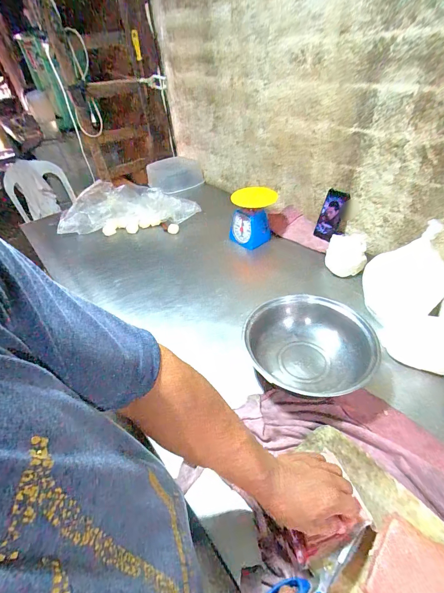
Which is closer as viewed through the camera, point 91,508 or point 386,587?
point 91,508

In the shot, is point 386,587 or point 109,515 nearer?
point 109,515

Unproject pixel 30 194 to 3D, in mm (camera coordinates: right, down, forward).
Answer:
(-1430, -761, 2211)

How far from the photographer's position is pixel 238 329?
0.78 metres

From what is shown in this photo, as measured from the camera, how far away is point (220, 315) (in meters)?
0.85

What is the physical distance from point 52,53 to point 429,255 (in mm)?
1696

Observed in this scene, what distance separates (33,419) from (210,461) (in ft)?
0.79

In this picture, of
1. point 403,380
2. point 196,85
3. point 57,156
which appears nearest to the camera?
point 403,380

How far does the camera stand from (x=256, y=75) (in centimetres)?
101.4

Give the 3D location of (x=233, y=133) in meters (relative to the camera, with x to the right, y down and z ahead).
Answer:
(0.049, -0.705, 1.281)

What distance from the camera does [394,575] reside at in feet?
1.21

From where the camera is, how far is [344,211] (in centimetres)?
99.1

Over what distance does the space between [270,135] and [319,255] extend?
1.596 feet

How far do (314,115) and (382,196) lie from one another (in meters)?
0.34

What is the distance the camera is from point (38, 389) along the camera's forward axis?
0.18m

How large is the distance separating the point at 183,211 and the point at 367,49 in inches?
29.84

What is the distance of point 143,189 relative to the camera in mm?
1221

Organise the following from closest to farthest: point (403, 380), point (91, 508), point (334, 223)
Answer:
point (91, 508) → point (403, 380) → point (334, 223)

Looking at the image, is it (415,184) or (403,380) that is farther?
(415,184)

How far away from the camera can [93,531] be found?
0.20 m

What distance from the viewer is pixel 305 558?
1.340ft

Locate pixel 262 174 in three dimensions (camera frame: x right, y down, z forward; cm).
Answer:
(16.9, -50.3, 122.7)

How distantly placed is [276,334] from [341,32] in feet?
2.63
